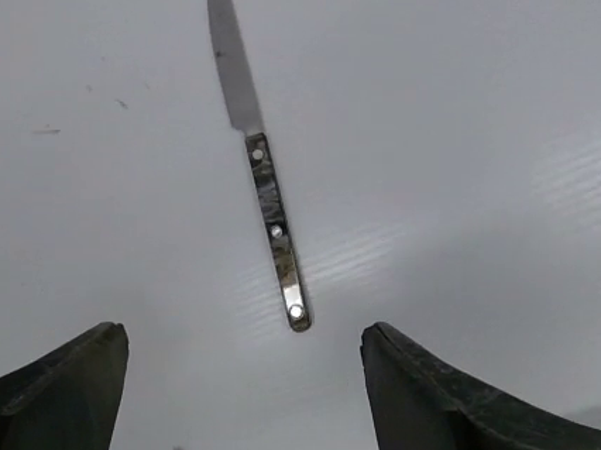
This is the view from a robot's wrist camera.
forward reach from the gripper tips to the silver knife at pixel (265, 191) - 0.153 m
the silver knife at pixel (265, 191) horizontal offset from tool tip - right by 0.009 m
